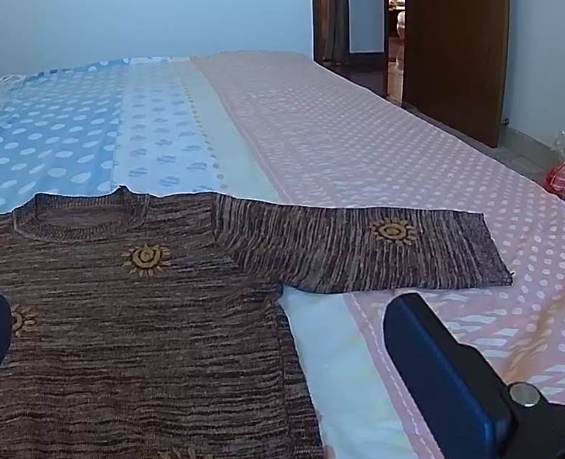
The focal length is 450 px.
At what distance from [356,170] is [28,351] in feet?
1.599

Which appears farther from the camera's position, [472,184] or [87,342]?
[472,184]

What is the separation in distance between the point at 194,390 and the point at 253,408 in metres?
0.046

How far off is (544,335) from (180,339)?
0.316 metres

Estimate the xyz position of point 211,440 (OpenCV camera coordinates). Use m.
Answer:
(-0.042, 0.145, 0.282)

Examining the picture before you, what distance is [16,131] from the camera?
2.669 feet

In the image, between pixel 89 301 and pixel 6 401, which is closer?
pixel 6 401

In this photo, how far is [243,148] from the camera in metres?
0.724

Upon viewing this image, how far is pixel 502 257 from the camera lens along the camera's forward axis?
1.463 ft

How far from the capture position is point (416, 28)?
2750 millimetres

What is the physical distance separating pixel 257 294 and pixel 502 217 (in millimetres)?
326

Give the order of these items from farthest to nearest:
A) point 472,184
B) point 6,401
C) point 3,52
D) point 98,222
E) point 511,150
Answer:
1. point 511,150
2. point 3,52
3. point 472,184
4. point 98,222
5. point 6,401

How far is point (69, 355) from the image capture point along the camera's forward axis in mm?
327

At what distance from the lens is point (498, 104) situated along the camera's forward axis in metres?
2.233

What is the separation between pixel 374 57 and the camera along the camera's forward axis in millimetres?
4322

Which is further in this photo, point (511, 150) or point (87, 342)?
point (511, 150)

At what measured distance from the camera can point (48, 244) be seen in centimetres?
46.2

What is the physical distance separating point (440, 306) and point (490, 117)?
2.307 m

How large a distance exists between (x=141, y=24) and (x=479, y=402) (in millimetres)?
2467

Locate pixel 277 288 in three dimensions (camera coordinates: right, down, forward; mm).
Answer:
(-4, 54, 411)

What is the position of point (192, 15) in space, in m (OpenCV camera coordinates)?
(-0.460, -1.152, 2.200)

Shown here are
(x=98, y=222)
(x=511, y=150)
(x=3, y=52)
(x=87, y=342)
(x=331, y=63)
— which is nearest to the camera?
(x=87, y=342)

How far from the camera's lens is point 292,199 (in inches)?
22.68
